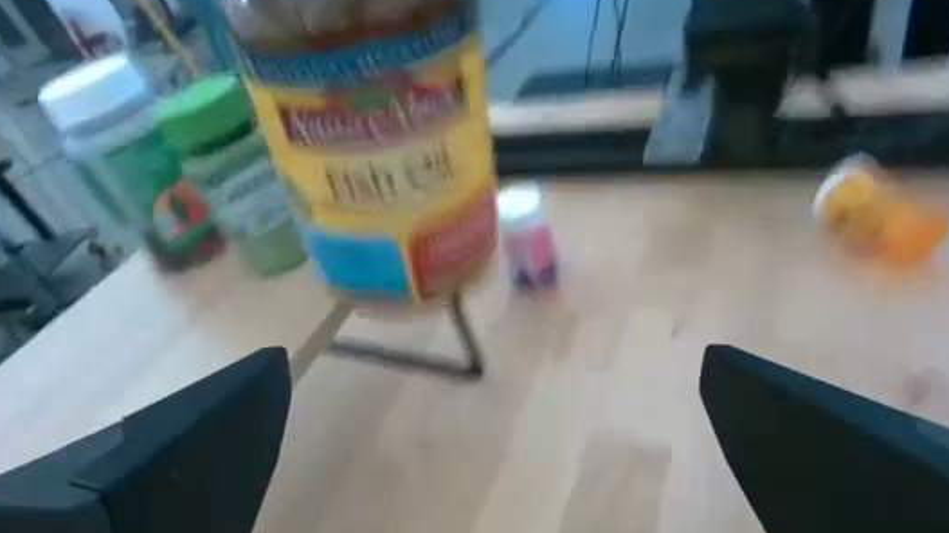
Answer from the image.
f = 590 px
**In an unaltered print of this photo, which half, left or right, should you tell a friend to check for the small orange bottle at x=895, y=229?**
Right

**Towing the large amber bottle at x=352, y=13 and the green bottle at x=207, y=121 away from the lens together, is the large amber bottle at x=352, y=13 the trailing one?**
Yes

**If the green bottle at x=207, y=121 gets towed away from the middle of the image, which side goes first, right or left?**
Left

**Compared with the large amber bottle at x=352, y=13, which side edge of the frame is the white cap at x=103, y=85 farther from, right or left?**
Right

**Would it be false to say the white cap at x=103, y=85 is to the right of the small orange bottle at x=895, y=229 from the camera's view?**
Yes

**Put a dot at the midpoint of the large amber bottle at x=352, y=13 and the green bottle at x=207, y=121: is the large amber bottle at x=352, y=13 to the dot's left or right?**
Right

